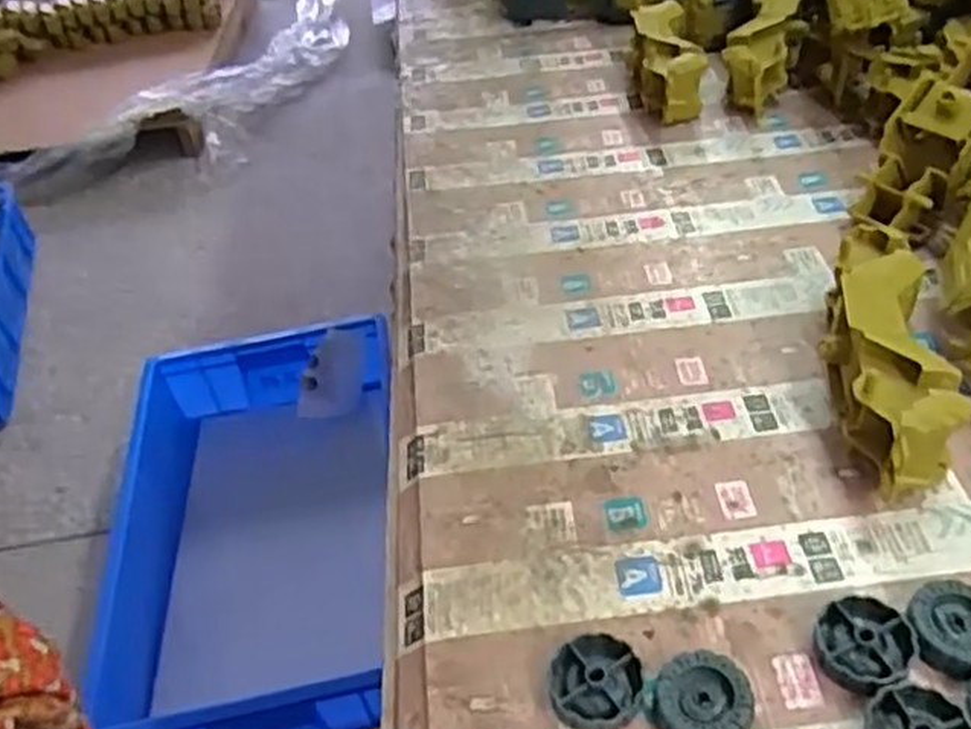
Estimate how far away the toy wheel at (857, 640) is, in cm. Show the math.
Endpoints: (863, 596), (863, 699)
Actual size: about 4.3 cm
Apparent size = 699 - 596 = 103 px
Focal length: about 900 px
Depth = focal length * actual size / apparent size = 900 * 4.3 / 103 = 37.6 cm
